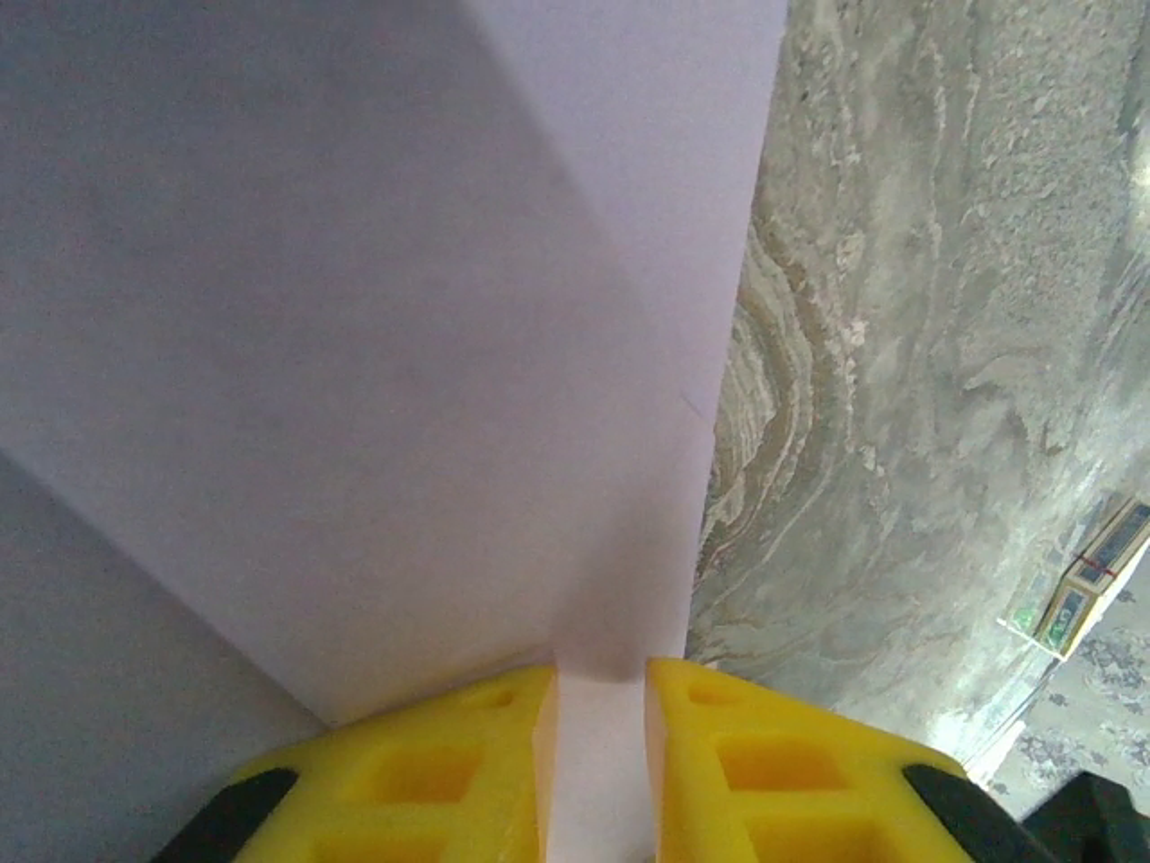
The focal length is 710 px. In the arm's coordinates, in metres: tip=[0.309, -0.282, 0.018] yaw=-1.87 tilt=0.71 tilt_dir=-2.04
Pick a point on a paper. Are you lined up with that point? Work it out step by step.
Paper: pixel (360, 360)
Spot straight below the gripper: (573, 678)
Gap right in the picture ≈ -0.021 m
Gap up in the picture ≈ 0.055 m
Picture right, in the arm's axes = (cos(yaw), sin(yaw)) = (cos(-1.87), sin(-1.87)) = (-0.295, -0.956)
Picture up, in the arm's axes = (-sin(yaw), cos(yaw)) = (0.956, -0.295)
Move = gap right × picture right + gap up × picture up = -0.021 × (-0.295, -0.956) + 0.055 × (0.956, -0.295) = (0.059, 0.004) m
Goal = tip + move = (0.309, -0.282) + (0.059, 0.004) = (0.368, -0.278) m
Length of the move = √(0.059² + 0.004²) = 0.059 m
Lined up (within 0.02 m)? 0.059 ≥ 0.02, so no
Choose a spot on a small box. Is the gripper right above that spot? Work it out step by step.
Small box: pixel (1088, 585)
Spot straight below the gripper: (573, 678)
Gap right in the picture ≈ 0.340 m
Gap up in the picture ≈ -0.190 m, after correcting for the viewing angle (in raw pixels, the point is above the landing spot)
Picture right, in the arm's axes = (cos(yaw), sin(yaw)) = (cos(-1.87), sin(-1.87)) = (-0.295, -0.956)
Picture up, in the arm's axes = (-sin(yaw), cos(yaw)) = (0.956, -0.295)
Move = gap right × picture right + gap up × picture up = 0.340 × (-0.295, -0.956) + (-0.190) × (0.956, -0.295) = (-0.282, -0.269) m
Goal = tip + move = (0.309, -0.282) + (-0.282, -0.269) = (0.027, -0.551) m
Length of the move = √((-0.282)² + (-0.269)²) = 0.390 m
Lined up (within 0.02 m)? 0.390 ≥ 0.02, so no
